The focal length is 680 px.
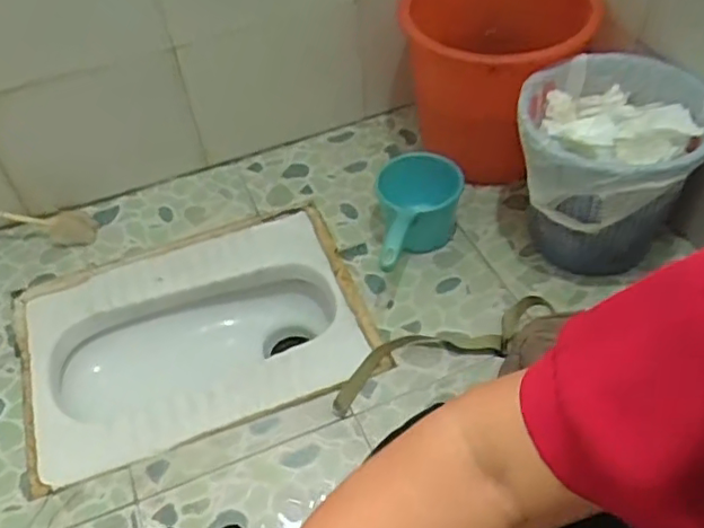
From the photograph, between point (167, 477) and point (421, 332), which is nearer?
point (167, 477)

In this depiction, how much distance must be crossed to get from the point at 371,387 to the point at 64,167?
0.77 meters

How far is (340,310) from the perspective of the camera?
1.06 metres

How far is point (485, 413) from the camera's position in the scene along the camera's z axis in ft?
1.05

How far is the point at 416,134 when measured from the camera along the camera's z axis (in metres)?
1.34

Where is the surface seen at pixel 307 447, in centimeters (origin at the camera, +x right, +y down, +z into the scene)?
(-5.9, 24.2, 89.2)

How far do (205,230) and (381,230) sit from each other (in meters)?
0.31

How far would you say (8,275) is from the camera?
1163 mm

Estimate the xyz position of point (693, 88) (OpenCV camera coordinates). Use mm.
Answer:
(543, -279, 1073)

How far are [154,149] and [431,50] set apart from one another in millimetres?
573

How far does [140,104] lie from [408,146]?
1.651ft

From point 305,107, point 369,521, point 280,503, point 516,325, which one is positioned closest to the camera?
point 369,521

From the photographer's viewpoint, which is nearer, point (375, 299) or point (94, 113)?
point (375, 299)

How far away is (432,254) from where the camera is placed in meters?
1.11

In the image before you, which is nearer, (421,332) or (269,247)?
(421,332)

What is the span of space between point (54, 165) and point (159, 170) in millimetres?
202

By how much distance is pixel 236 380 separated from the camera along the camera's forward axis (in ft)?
3.25

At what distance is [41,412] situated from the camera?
98.6cm

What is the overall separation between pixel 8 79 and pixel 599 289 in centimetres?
105.1

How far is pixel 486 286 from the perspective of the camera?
41.38 inches

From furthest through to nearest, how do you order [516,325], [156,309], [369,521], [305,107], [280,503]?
[305,107] > [156,309] > [516,325] > [280,503] > [369,521]

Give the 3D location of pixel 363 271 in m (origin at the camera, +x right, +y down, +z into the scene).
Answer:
(0.019, 0.012, 1.102)

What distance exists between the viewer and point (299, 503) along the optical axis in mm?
848
